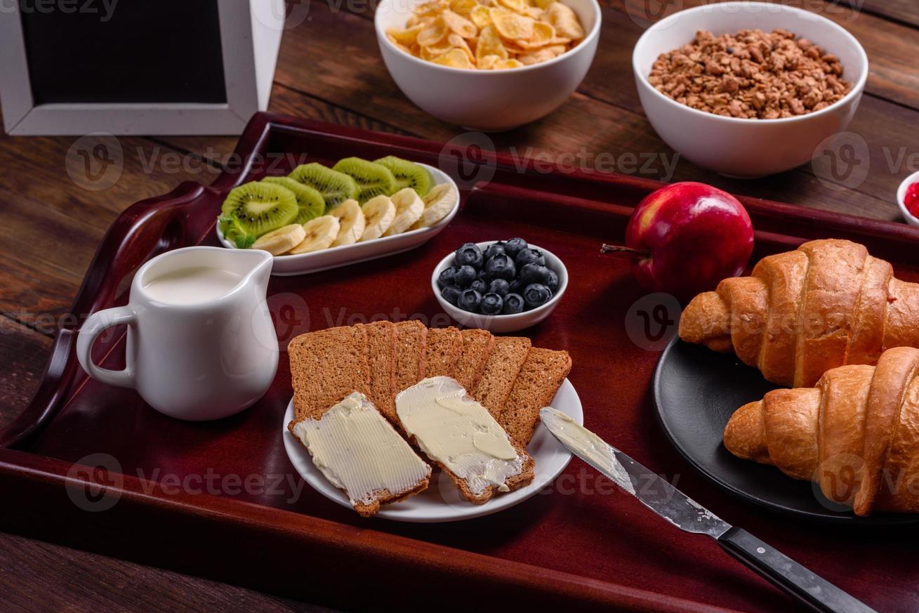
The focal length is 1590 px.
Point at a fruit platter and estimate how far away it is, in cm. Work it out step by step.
Pixel: (339, 213)
Edges: (217, 227), (457, 196)
Apparent size = sqrt((457 - 217)^2 + (227 - 196)^2) = 242 px
Physical size: about 13.7 cm
Depth = focal length * physical size / apparent size = 1590 * 13.7 / 242 = 90.0 cm
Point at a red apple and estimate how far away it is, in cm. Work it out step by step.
Pixel: (687, 239)
Edges: (602, 249), (750, 224)
Apparent size = sqrt((750 - 602)^2 + (249 - 224)^2) = 150 px
Physical size: about 8.2 cm
Depth = focal length * physical size / apparent size = 1590 * 8.2 / 150 = 86.9 cm
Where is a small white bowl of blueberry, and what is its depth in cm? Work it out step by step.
Pixel: (500, 284)
Edges: (433, 286), (568, 282)
Apparent size = sqrt((568 - 433)^2 + (286 - 282)^2) = 135 px
Physical size: about 7.2 cm
Depth = focal length * physical size / apparent size = 1590 * 7.2 / 135 = 84.8 cm
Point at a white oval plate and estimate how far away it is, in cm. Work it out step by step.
Pixel: (441, 485)
Edges: (305, 481), (571, 456)
Apparent size = sqrt((571 - 305)^2 + (481 - 456)^2) = 267 px
Physical size: about 12.5 cm
Depth = focal length * physical size / apparent size = 1590 * 12.5 / 267 = 74.4 cm
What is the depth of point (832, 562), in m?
0.727
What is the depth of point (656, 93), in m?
0.982
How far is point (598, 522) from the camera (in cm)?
74.9
